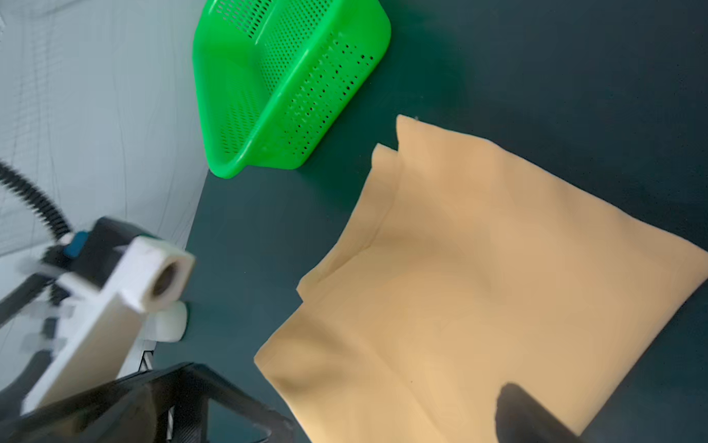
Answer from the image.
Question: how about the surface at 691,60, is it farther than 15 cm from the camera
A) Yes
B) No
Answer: A

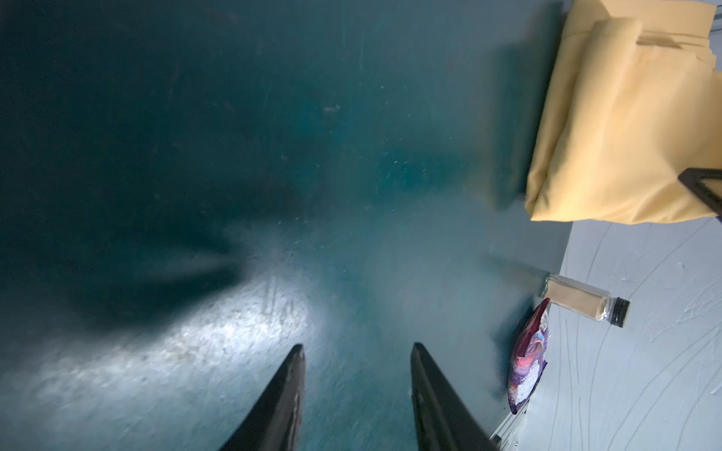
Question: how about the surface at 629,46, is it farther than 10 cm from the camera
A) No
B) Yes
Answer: B

